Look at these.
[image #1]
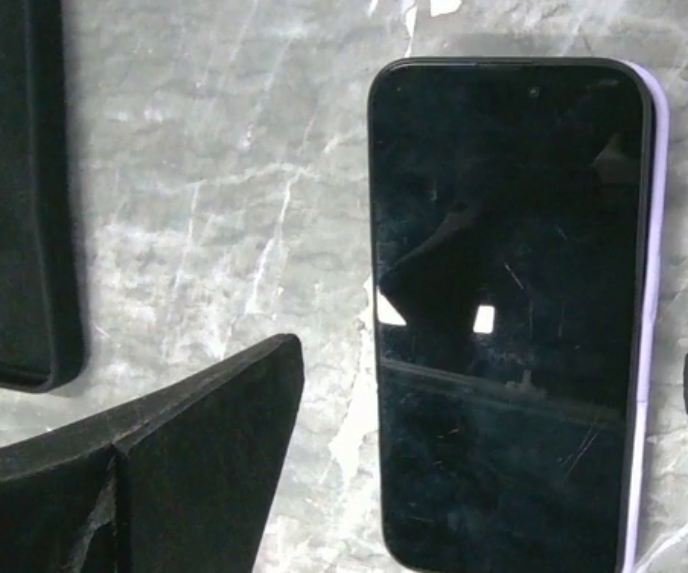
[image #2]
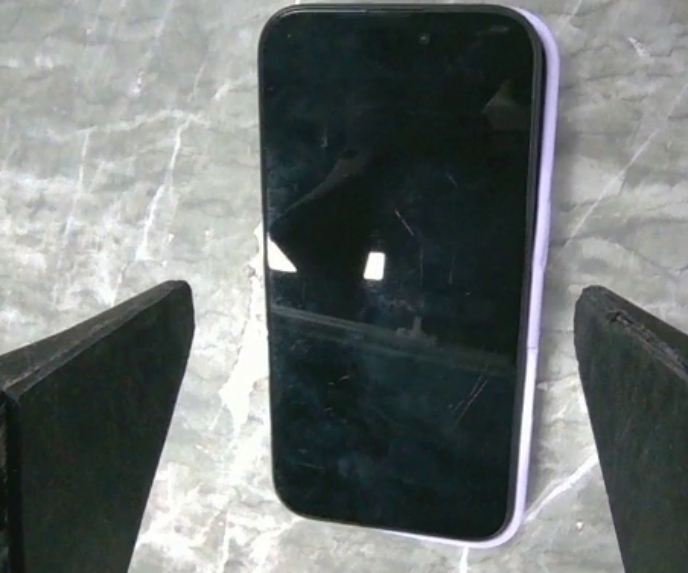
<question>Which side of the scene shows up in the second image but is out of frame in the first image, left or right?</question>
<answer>right</answer>
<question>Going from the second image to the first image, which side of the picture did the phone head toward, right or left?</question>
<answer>right</answer>
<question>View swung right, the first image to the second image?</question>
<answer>yes</answer>
